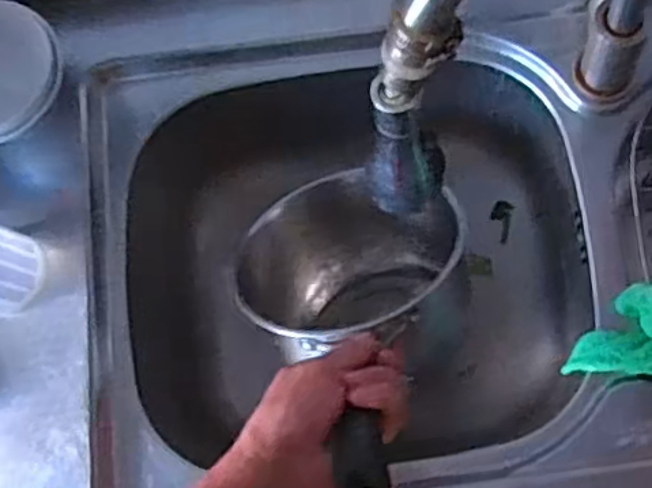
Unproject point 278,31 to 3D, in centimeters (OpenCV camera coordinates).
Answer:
(-3.7, -18.1, 67.9)

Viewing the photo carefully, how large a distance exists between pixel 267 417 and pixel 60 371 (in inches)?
8.87

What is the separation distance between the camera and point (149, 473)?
23.46 inches

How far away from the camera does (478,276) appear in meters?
0.75

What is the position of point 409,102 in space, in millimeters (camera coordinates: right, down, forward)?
(45, -75, 412)

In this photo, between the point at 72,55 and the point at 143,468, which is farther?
the point at 72,55

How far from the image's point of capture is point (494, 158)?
74.7cm

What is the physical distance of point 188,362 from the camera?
0.72 m

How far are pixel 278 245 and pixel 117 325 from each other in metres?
0.14

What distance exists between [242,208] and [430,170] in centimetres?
34.8

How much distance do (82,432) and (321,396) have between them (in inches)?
8.79

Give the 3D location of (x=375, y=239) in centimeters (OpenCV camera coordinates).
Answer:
(4.6, -0.4, 69.7)

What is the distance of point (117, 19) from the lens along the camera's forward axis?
0.67 m

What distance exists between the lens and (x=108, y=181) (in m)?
0.65

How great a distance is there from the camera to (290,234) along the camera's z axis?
0.65 meters

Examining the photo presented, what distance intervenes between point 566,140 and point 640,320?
0.15 m

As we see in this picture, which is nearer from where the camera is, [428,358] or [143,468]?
[143,468]

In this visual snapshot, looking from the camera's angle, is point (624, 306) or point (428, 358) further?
point (428, 358)

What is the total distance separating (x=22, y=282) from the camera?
1.925ft

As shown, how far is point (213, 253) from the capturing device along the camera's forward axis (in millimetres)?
775

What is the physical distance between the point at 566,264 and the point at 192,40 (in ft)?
1.25
